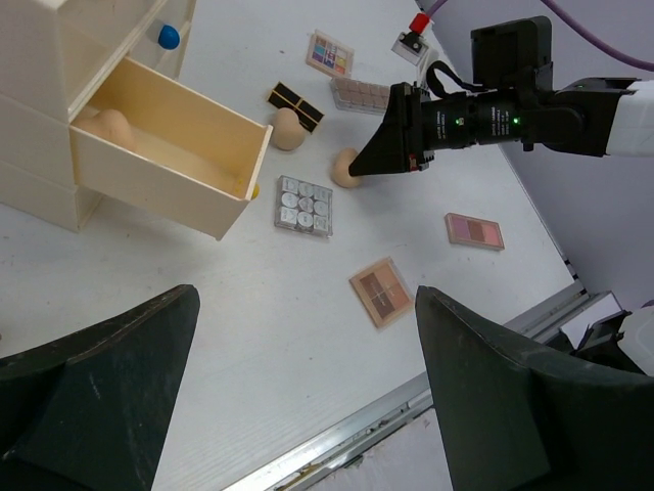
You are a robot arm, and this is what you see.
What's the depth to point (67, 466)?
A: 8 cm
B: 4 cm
A: 8 cm

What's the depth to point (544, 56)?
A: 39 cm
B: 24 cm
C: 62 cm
A: 39 cm

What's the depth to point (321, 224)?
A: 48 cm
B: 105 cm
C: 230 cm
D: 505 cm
A: 48 cm

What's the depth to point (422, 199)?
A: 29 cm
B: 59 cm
B: 59 cm

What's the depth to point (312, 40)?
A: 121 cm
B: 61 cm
B: 61 cm

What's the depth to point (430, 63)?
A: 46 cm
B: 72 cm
A: 46 cm

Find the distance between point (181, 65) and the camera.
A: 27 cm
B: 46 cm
B: 46 cm

